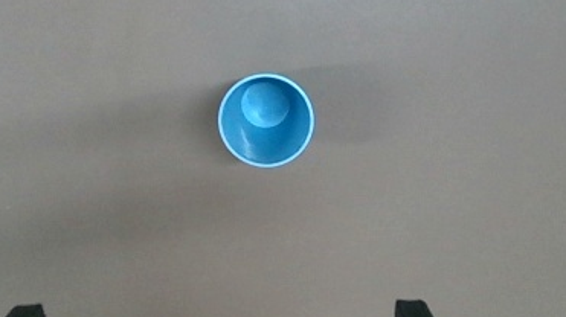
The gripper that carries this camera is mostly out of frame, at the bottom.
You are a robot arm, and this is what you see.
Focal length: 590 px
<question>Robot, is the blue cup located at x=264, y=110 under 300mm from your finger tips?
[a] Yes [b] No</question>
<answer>[b] No</answer>
